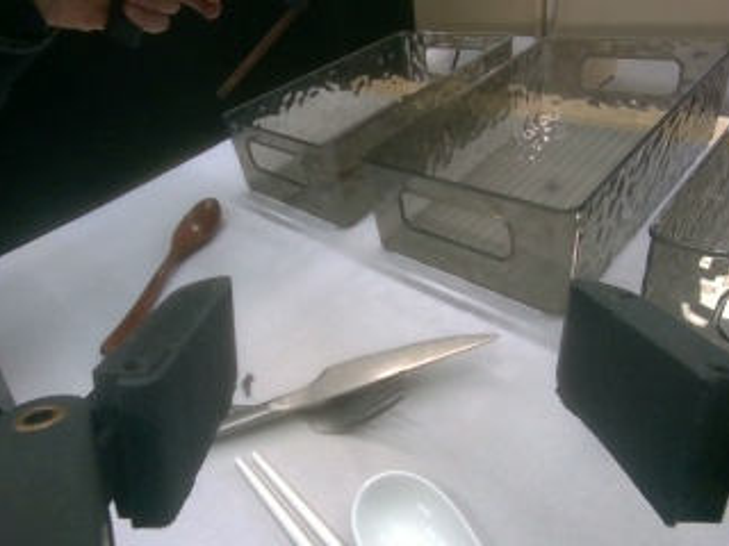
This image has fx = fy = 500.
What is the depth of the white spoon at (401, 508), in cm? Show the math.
True size ≈ 4.3 cm
Edge pixels: (354, 508), (456, 508)
Size in the image = 456 − 354 = 102 px
Depth = focal length × true size ÷ size in the image = 500 × 4.3 ÷ 102 = 21.1 cm
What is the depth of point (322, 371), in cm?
29.8
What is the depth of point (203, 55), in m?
1.307
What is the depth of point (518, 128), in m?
0.469
